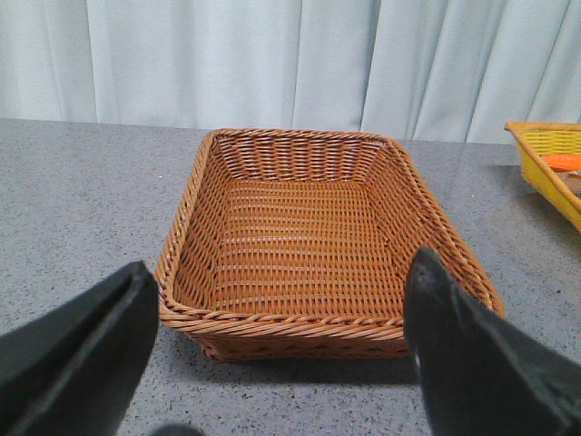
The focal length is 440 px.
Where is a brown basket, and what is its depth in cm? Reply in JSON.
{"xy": [297, 232], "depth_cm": 47.1}
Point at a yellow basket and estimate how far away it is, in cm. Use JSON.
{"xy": [539, 140], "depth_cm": 62.2}
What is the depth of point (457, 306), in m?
0.088
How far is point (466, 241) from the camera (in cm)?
49.6
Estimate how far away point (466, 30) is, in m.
0.685
